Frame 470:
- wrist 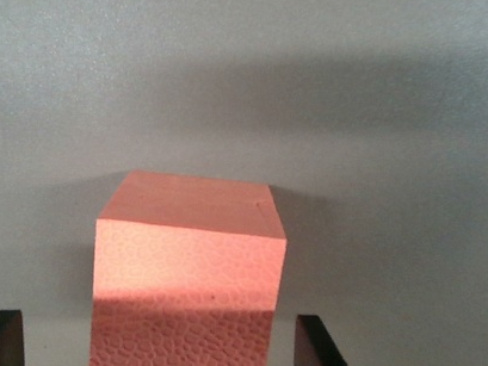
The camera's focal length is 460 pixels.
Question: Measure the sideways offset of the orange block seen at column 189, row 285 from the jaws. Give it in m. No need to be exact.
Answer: Right: 0.01 m.

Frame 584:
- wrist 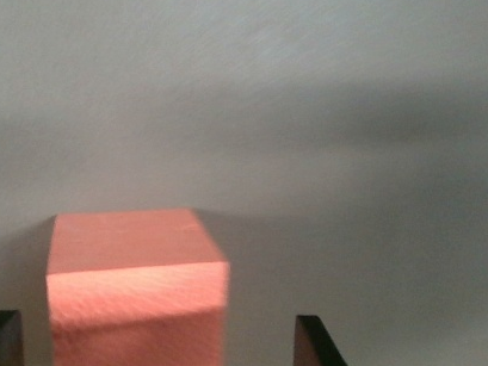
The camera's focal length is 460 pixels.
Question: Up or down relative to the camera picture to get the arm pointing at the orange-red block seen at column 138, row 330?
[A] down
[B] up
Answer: [B] up

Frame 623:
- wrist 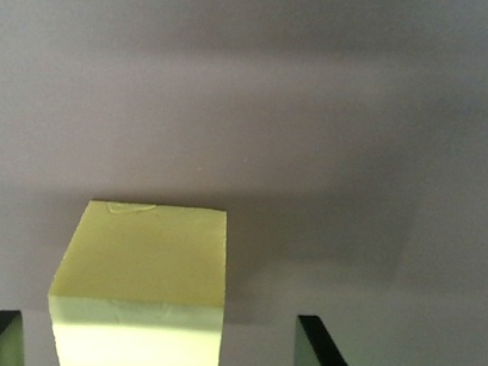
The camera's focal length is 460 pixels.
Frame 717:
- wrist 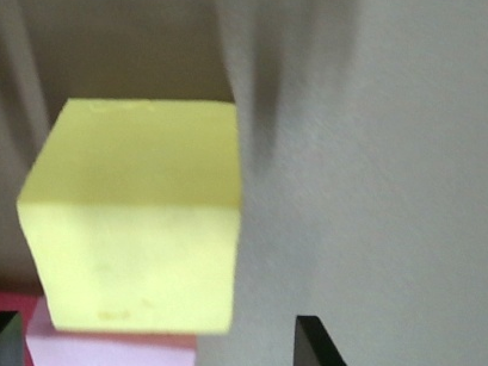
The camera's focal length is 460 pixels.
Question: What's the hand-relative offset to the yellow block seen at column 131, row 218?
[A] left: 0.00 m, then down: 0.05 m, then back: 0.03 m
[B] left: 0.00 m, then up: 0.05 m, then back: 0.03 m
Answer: [B] left: 0.00 m, then up: 0.05 m, then back: 0.03 m

